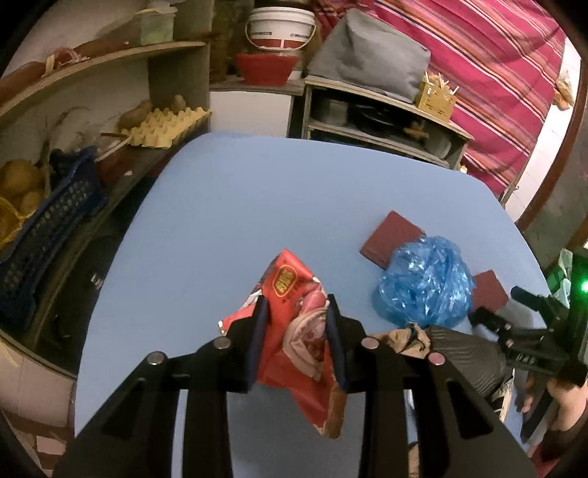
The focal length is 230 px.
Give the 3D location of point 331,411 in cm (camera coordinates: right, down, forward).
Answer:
(1.7, 7.6, 7.9)

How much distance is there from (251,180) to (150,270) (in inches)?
6.83

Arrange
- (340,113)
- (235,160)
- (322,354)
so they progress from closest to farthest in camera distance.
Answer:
(322,354) < (235,160) < (340,113)

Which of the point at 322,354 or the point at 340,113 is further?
the point at 340,113

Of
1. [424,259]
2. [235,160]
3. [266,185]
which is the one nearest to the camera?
[424,259]

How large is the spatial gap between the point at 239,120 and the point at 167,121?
0.888 ft

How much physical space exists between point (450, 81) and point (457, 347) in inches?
55.81

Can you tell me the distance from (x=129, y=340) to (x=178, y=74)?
849mm

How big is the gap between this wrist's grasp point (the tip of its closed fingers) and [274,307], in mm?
20

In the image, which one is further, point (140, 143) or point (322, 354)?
point (140, 143)

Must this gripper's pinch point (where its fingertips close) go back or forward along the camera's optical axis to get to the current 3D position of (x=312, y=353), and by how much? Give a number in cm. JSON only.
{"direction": "back", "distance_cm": 3.2}

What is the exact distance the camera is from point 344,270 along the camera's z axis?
0.21 meters

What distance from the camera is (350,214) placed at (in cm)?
27.0

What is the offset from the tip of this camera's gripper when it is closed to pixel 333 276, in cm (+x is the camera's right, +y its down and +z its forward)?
(3.7, -0.2, 7.9)

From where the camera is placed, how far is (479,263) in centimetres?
24.6

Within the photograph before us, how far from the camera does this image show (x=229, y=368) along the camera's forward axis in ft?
0.21

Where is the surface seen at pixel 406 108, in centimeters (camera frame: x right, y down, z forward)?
(45.0, -53.7, 71.4)

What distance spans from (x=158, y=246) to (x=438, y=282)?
275mm

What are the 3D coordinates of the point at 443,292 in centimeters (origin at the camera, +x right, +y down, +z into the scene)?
(13.0, 4.4, 16.3)

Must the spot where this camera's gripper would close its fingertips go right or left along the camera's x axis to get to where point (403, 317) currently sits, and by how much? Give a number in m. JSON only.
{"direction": "right", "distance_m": 0.091}

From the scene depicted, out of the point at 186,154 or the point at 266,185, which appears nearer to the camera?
the point at 266,185

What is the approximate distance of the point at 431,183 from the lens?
1.191 feet

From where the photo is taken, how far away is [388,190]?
319 mm

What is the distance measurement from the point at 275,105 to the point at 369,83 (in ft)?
1.43

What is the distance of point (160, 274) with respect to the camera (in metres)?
0.19

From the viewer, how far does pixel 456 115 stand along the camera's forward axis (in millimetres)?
941

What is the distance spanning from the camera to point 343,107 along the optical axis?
2.762 feet
